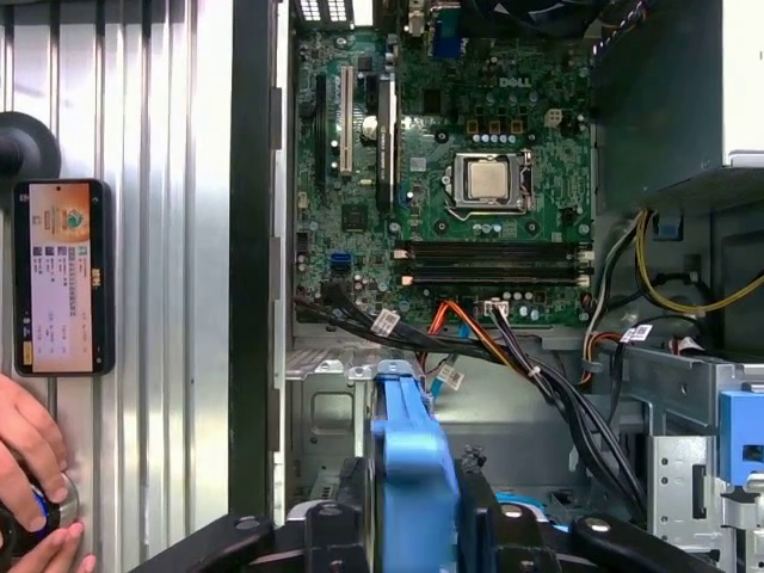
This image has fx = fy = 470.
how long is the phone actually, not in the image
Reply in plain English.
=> About 16.5cm, I think.
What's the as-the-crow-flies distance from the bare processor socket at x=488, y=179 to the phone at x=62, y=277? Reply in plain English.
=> Straight line: 36.4cm.
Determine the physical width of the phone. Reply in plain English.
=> Around 8.3cm, I'd say.
